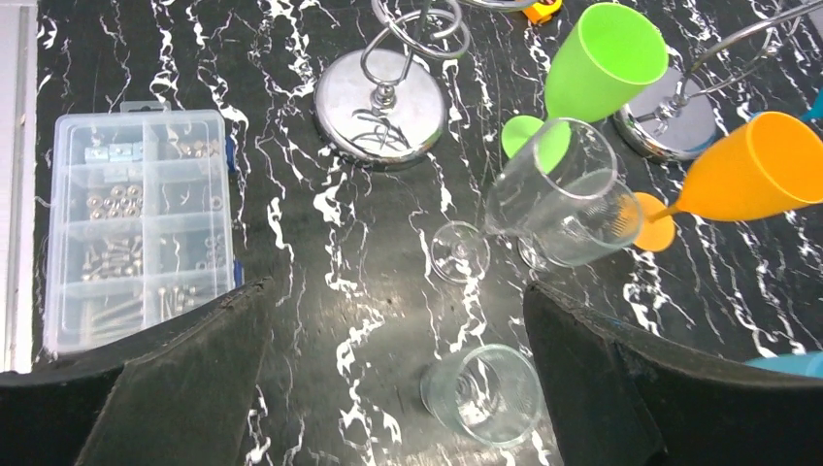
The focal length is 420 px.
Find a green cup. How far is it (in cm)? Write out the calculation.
Position in the image: (604, 77)
Edge pixels: (563, 44), (638, 93)
Size in the image = sqrt((638 - 563)^2 + (93 - 44)^2) = 90 px
Real size: about 7.5 cm
Depth = focal length * real size / size in the image = 420 * 7.5 / 90 = 35.0 cm
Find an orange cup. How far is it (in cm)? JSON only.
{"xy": [755, 177], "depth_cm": 33.8}
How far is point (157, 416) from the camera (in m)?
0.080
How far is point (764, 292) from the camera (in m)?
0.503
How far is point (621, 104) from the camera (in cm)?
36.9
